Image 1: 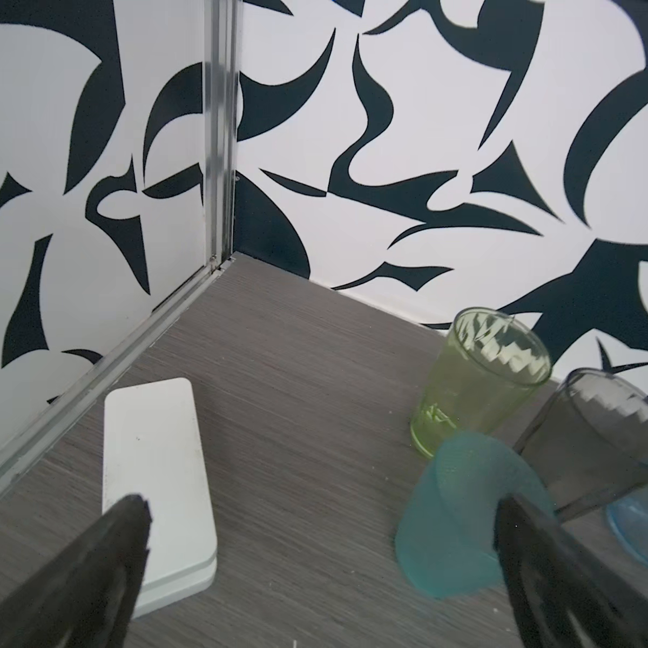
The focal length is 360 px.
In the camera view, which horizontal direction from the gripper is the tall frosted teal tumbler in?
right
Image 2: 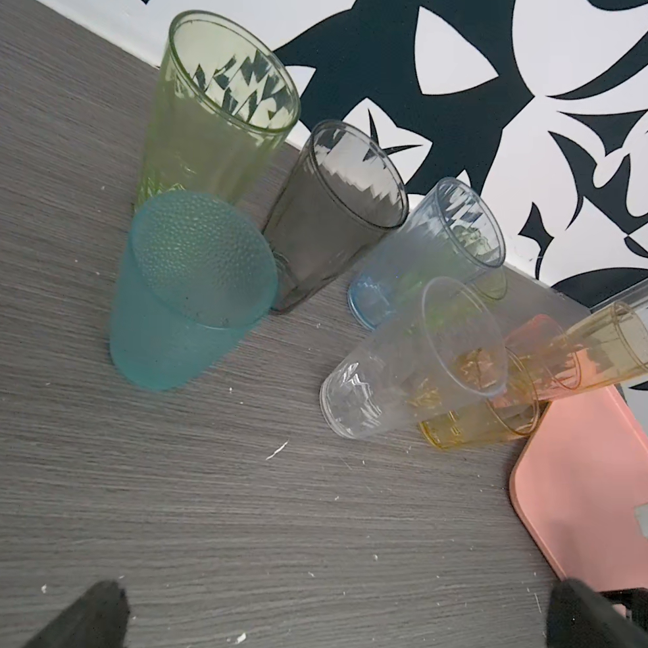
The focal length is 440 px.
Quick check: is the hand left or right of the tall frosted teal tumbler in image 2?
right
